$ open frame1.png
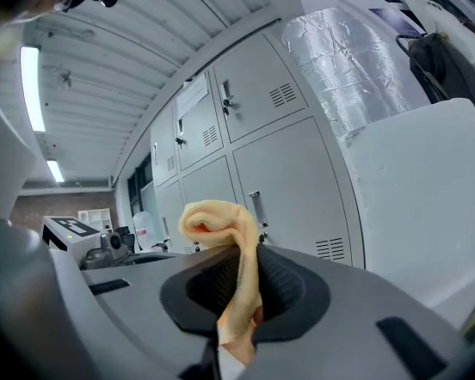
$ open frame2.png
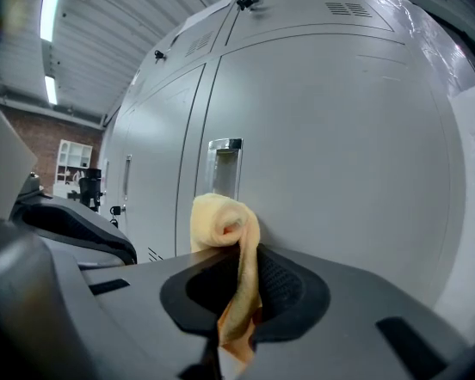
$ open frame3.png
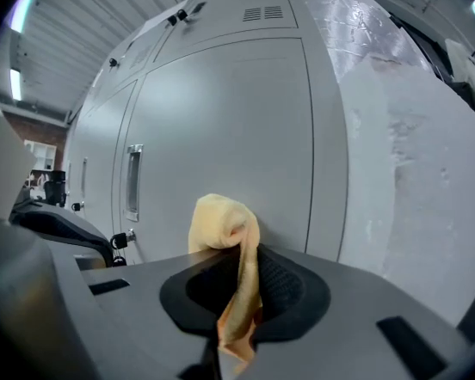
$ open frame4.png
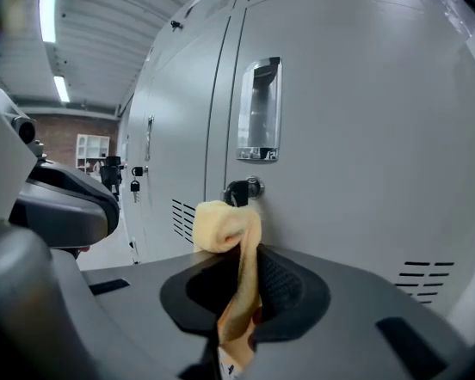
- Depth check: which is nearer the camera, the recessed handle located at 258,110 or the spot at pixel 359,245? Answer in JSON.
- {"result": "spot at pixel 359,245"}
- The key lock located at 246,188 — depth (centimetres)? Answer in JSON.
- {"result_cm": 10.8}
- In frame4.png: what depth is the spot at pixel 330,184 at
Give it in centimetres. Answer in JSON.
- {"result_cm": 8.2}
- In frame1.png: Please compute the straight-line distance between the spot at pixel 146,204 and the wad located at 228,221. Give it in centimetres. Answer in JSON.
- {"result_cm": 338.0}
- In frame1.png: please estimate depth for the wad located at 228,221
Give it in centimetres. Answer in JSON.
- {"result_cm": 9.7}
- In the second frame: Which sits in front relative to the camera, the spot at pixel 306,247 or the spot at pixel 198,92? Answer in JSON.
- {"result": "spot at pixel 306,247"}
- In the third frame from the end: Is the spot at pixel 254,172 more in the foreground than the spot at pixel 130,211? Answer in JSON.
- {"result": true}
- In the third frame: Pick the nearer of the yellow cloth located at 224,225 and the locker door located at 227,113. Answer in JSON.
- {"result": "yellow cloth"}
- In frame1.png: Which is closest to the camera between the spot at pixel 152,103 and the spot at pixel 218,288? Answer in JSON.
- {"result": "spot at pixel 218,288"}
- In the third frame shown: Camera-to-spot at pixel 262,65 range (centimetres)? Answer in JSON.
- {"result_cm": 10.5}
